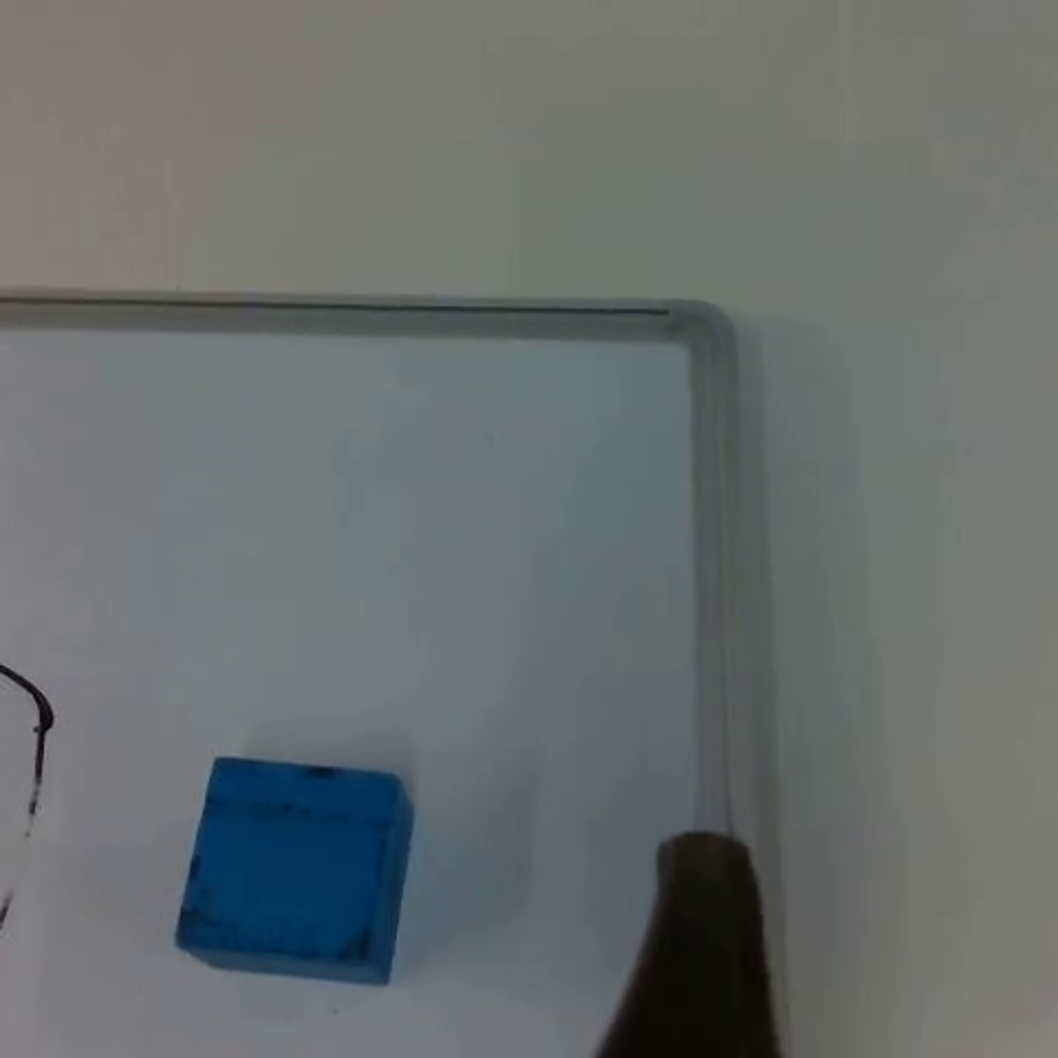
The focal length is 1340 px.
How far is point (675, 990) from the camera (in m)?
0.091
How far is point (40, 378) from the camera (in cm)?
47.3
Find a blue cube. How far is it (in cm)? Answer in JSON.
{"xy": [296, 867], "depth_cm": 35.0}
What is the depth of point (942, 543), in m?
0.448
